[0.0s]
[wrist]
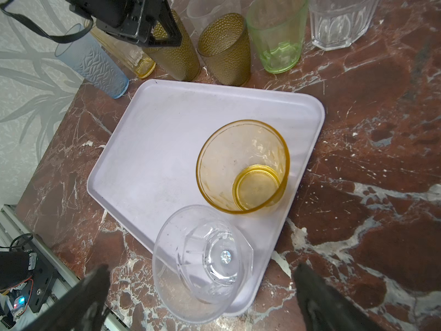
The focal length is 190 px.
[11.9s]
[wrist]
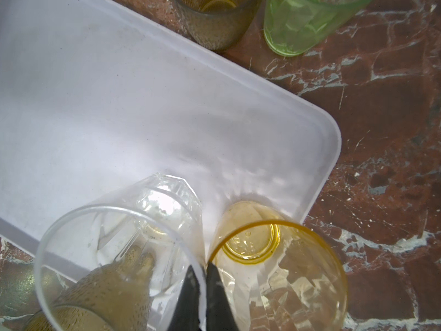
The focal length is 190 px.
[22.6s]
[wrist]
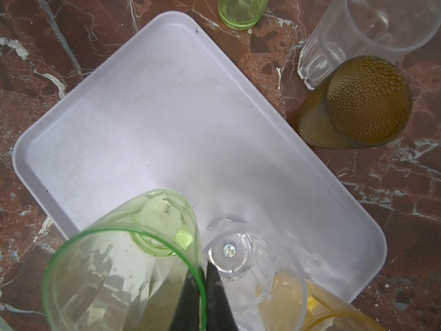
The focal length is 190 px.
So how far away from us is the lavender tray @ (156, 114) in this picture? 22.5 cm, roughly.
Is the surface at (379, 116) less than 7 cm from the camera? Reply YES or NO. NO
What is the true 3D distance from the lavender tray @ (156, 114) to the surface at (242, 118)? Roughly 10.7 cm in a straight line.
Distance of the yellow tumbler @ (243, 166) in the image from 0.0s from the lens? Close to 25.0 cm.
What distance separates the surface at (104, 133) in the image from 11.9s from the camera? Depth: 19.4 cm.
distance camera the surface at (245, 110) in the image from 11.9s It's roughly 19.6 cm from the lens.
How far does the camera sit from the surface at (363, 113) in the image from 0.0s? Around 24.0 cm.
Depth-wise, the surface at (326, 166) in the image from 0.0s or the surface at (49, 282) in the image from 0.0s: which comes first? The closer one is the surface at (326, 166) in the image from 0.0s.
